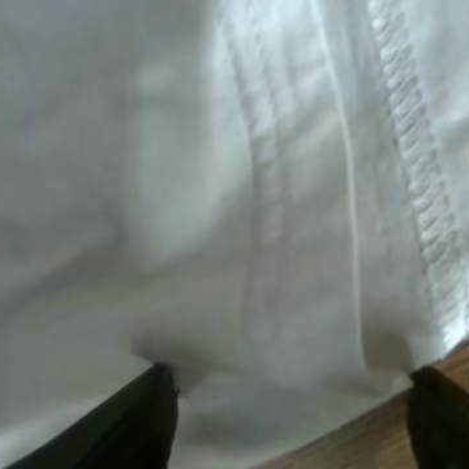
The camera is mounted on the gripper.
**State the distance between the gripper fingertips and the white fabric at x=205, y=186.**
~4.8 cm

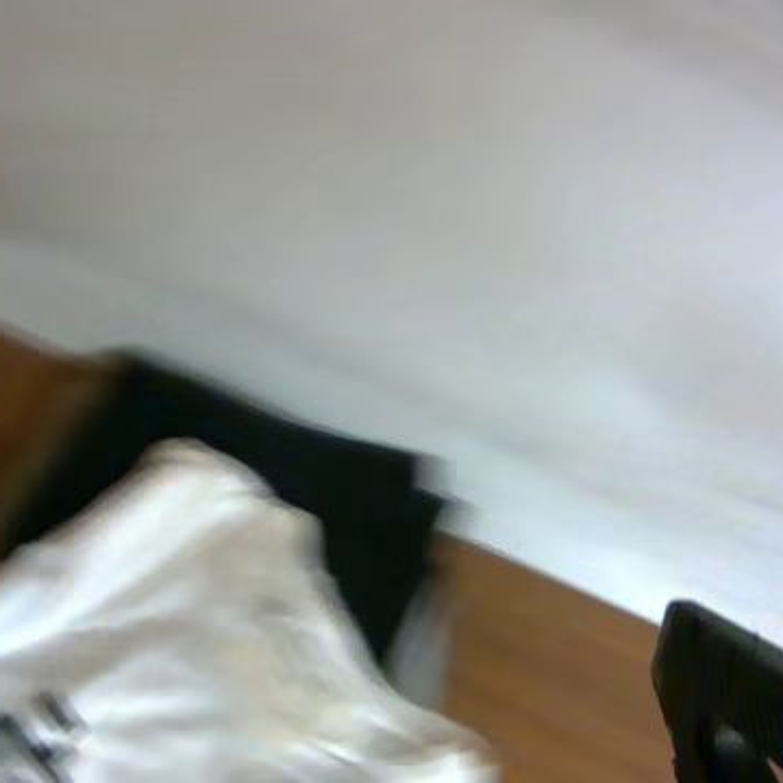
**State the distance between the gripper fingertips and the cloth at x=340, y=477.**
~37.6 cm

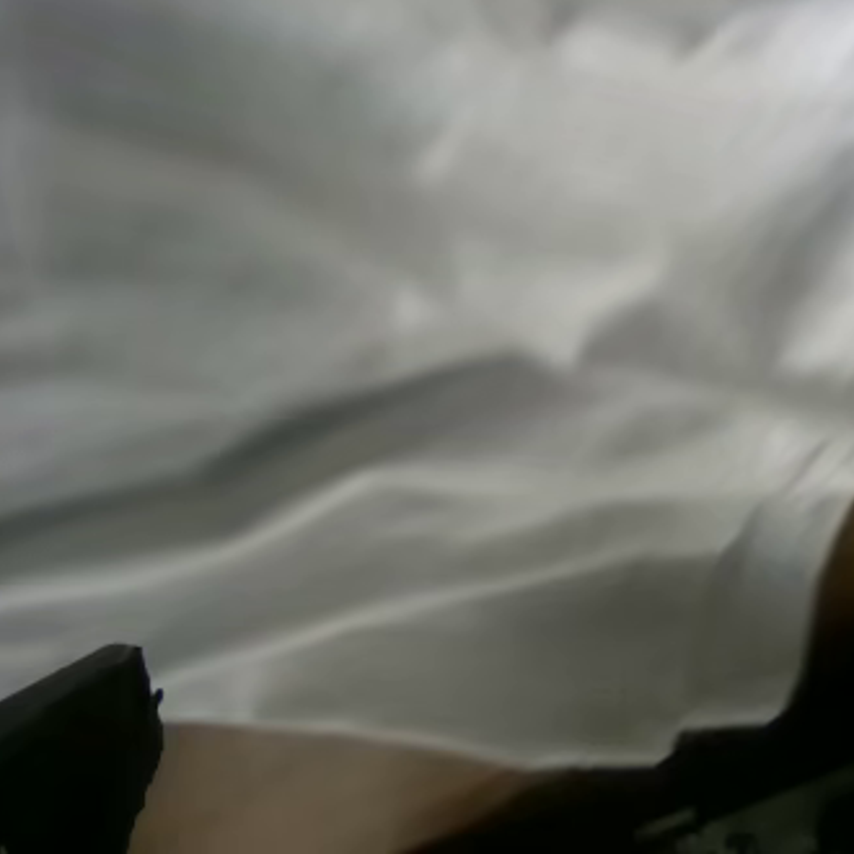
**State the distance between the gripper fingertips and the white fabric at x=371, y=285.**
~10.3 cm

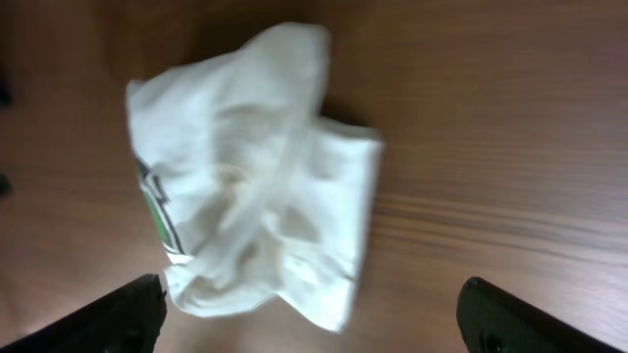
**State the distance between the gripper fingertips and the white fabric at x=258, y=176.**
~14.8 cm

